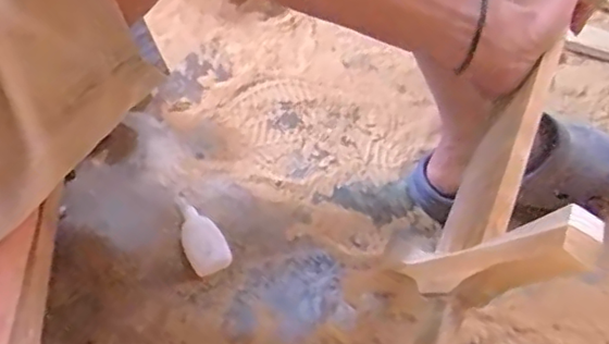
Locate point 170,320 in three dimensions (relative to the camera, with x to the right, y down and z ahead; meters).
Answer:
(-0.138, 0.152, 0.631)

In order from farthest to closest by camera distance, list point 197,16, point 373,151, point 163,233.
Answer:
1. point 197,16
2. point 373,151
3. point 163,233

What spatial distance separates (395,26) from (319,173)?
0.358 meters

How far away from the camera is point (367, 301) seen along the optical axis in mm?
655

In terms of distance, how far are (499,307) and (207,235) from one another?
31.9 centimetres

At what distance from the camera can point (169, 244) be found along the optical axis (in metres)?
0.679

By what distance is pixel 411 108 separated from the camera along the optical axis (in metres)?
0.815

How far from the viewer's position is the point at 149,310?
63.6 cm

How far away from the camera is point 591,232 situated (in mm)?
325

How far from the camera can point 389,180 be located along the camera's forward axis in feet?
2.419

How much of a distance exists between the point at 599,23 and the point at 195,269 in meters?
0.705

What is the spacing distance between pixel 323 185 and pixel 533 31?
34.7 cm

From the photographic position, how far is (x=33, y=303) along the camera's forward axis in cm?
47.6

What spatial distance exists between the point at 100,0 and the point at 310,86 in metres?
0.435

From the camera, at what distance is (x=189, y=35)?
0.863m

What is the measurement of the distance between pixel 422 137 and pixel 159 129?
0.329 metres

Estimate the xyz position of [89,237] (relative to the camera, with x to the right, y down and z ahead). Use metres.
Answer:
(-0.234, 0.072, 0.671)

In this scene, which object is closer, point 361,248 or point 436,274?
point 436,274

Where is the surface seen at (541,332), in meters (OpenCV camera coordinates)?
(0.246, 0.166, 0.638)

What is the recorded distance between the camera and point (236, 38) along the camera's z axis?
0.857m

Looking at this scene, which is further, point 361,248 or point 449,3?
point 361,248

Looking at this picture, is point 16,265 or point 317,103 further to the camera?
point 317,103

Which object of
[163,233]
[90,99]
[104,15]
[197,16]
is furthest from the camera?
[197,16]
